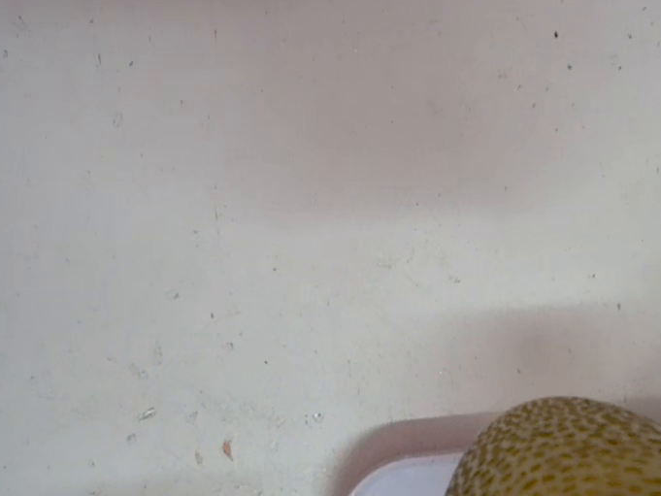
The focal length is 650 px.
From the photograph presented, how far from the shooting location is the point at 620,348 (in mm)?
263

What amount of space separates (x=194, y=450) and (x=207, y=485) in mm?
15

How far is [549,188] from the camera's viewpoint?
0.865 feet

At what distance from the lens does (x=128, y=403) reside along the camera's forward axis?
0.897 feet

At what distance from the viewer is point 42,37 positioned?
0.891ft

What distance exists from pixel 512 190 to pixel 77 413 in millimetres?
196

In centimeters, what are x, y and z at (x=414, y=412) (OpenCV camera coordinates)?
(3.7, 6.5, 26.8)

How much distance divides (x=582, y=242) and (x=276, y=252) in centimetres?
12.6

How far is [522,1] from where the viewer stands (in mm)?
263

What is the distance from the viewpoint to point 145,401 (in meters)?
0.273

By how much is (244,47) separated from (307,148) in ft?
0.137

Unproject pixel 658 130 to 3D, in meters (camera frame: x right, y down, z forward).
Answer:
(0.135, -0.045, 0.261)

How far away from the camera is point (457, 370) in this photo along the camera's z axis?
267 mm

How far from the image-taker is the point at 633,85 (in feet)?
0.857

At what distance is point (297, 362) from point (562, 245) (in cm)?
11.9

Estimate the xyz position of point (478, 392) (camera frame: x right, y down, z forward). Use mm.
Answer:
(63, 58, 266)

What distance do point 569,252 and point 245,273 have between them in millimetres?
133

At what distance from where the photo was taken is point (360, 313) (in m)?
0.268
